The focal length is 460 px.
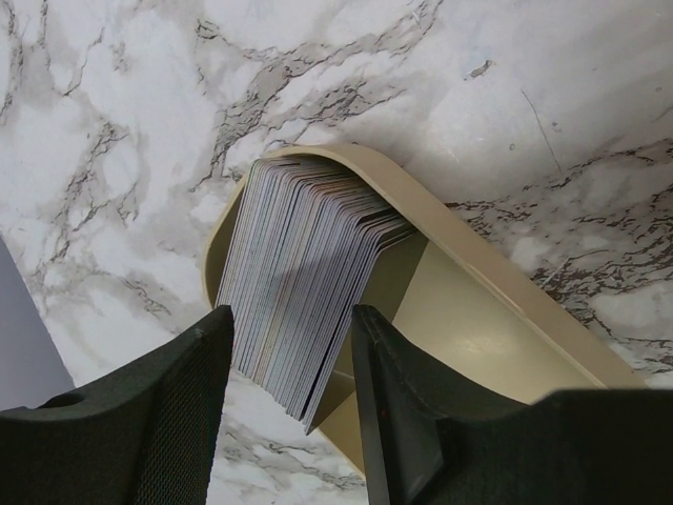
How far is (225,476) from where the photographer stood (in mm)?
300

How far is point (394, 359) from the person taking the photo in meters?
0.10

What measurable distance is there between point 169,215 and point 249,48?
10.3 cm

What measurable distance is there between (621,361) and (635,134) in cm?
8.0

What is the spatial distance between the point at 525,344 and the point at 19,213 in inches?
13.47

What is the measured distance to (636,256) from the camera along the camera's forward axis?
0.17 m

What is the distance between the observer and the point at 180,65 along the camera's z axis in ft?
0.74

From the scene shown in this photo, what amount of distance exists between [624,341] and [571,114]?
8.7 cm

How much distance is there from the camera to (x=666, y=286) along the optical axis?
0.16m

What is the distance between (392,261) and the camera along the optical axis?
16.0cm

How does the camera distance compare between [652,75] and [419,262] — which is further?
[419,262]

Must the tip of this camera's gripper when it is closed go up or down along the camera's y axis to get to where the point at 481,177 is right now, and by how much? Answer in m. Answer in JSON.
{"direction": "up", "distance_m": 0.050}

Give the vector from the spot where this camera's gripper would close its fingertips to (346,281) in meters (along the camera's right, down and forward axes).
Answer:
(0.018, -0.011, 0.001)

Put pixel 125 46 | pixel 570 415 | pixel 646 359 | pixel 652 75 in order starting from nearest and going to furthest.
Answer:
pixel 570 415
pixel 652 75
pixel 646 359
pixel 125 46

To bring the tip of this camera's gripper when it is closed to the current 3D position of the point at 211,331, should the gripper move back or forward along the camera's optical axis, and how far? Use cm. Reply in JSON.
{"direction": "back", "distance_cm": 3.4}

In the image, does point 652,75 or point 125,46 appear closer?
point 652,75

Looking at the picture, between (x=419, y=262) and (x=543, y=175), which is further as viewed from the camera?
(x=419, y=262)

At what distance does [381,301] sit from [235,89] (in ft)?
0.41

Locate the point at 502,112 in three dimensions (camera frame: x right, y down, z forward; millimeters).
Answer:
(61, -52, 171)

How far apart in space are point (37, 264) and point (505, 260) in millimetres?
325

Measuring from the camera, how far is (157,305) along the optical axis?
0.927 feet

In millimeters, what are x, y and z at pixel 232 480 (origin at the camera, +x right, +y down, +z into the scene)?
(-69, 152, 297)

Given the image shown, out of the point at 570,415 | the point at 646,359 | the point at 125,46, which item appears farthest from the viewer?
the point at 125,46

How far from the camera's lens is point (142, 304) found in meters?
0.29

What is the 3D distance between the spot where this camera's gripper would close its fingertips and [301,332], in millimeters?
17

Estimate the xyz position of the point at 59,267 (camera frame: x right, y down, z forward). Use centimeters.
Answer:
(-20.0, 1.1, 31.7)

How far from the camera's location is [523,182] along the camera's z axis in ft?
0.57
